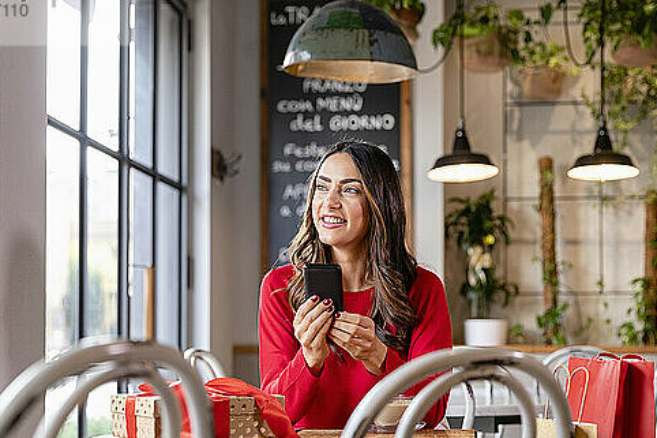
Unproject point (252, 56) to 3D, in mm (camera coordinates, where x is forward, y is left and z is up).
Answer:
(5691, 376, 806)

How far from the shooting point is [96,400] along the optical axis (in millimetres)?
3807

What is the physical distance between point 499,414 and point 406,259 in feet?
2.63

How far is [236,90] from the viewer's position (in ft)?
18.6

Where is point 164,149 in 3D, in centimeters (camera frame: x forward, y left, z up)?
(483, 69, 29)

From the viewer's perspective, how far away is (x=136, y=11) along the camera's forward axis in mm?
4370

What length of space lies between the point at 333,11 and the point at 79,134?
3.53 feet

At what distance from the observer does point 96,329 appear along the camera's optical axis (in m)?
3.75

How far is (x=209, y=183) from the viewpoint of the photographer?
5150mm

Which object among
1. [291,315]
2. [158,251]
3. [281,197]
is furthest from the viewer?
[281,197]

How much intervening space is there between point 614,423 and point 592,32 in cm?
377

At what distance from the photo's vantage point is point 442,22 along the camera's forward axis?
5.71 m

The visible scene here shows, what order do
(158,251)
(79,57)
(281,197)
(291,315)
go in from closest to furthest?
(291,315) → (79,57) → (158,251) → (281,197)

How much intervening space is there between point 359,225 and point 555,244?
3705 millimetres

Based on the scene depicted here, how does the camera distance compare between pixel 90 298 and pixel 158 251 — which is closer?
pixel 90 298

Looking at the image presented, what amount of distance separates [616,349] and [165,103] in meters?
2.37

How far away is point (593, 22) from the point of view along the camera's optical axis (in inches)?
226

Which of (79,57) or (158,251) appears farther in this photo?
(158,251)

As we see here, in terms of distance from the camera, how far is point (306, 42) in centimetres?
287

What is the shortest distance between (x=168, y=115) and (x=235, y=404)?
2970 mm

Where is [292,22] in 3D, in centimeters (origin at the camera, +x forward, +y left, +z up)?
(564, 18, 97)

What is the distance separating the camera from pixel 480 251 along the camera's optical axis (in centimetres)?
583

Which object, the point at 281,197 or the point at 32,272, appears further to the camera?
the point at 281,197
